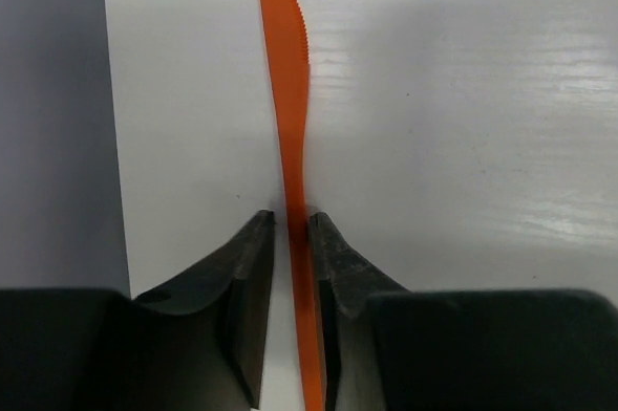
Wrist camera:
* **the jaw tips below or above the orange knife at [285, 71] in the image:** below
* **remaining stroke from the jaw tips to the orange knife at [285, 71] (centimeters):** 3.2
